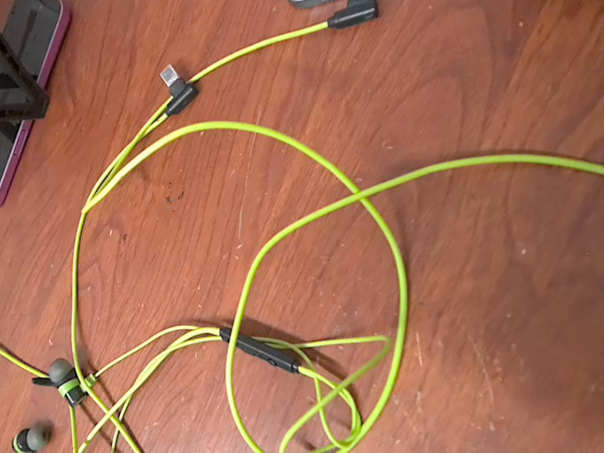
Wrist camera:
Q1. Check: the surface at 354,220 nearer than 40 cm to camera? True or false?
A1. true

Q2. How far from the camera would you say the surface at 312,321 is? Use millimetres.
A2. 196 mm

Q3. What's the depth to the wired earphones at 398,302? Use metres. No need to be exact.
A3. 0.19 m

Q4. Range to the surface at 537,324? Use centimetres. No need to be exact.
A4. 17 cm

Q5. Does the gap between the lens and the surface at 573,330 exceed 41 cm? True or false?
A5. false

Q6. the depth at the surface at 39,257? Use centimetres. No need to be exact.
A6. 27 cm

